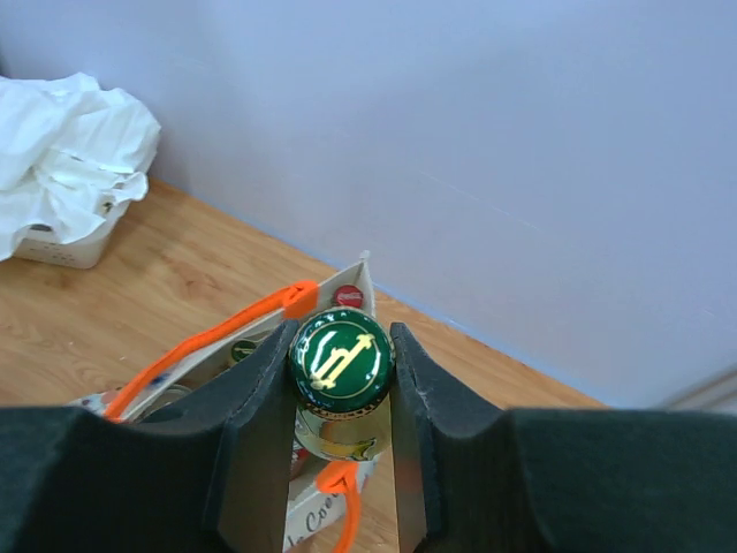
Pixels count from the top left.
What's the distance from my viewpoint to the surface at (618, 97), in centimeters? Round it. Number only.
44
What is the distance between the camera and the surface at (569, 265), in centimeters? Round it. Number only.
59
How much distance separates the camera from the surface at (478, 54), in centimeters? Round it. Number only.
46
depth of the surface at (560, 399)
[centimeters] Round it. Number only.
71
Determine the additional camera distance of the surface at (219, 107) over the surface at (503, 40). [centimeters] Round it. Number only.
18
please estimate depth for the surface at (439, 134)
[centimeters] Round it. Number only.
54
